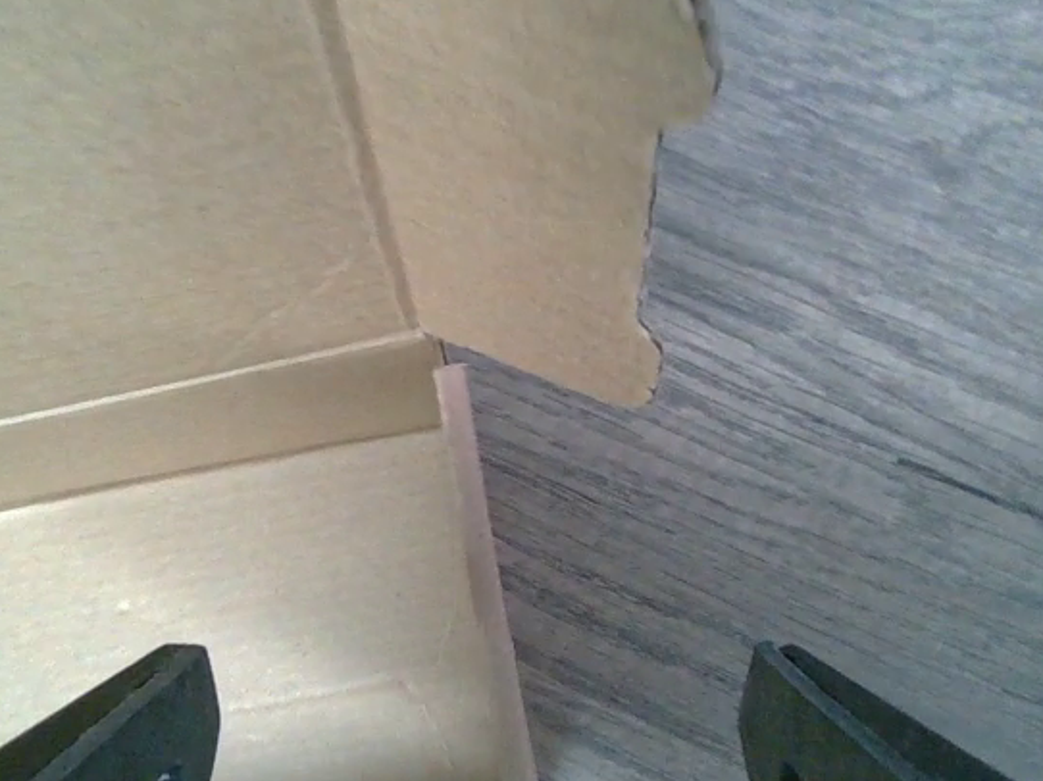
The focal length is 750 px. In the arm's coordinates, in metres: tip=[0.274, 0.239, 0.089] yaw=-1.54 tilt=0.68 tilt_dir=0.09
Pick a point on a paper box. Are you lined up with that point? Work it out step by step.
Paper box: pixel (187, 206)
Where the gripper would land if it went straight down: (494, 652)
Gap right in the picture ≈ -0.039 m
Gap up in the picture ≈ 0.063 m
Picture right, in the arm's axes = (cos(yaw), sin(yaw)) = (cos(-1.54), sin(-1.54)) = (0.031, -1.000)
Picture up, in the arm's axes = (-sin(yaw), cos(yaw)) = (1.000, 0.031)
Move = gap right × picture right + gap up × picture up = -0.039 × (0.031, -1.000) + 0.063 × (1.000, 0.031) = (0.062, 0.041) m
New position = tip + move = (0.274, 0.239) + (0.062, 0.041) = (0.336, 0.280) m
Length of the move = √(0.062² + 0.041²) = 0.074 m
Lined up (within 0.02 m)? 0.074 ≥ 0.02, so no
